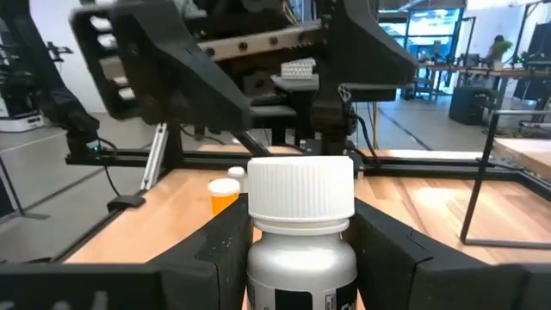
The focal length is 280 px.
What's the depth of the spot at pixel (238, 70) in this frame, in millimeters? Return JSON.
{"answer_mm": 178}
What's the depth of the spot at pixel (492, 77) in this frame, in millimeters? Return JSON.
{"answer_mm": 3917}
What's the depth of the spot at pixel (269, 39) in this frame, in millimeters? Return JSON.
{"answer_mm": 171}
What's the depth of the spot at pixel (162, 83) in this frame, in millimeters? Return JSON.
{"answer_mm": 140}
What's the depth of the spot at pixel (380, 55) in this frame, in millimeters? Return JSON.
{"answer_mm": 141}
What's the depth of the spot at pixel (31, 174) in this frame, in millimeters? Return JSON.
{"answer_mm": 2638}
